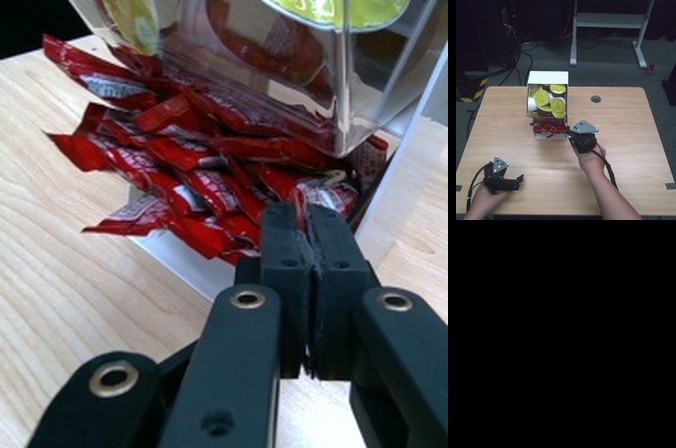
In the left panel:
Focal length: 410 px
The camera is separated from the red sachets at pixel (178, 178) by 6.5 in.
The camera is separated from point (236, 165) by 6.0 in.
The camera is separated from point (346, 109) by 4.0 in.
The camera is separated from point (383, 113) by 5.0 in.
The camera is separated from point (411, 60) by 4.9 in.
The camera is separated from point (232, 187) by 6.3 in.
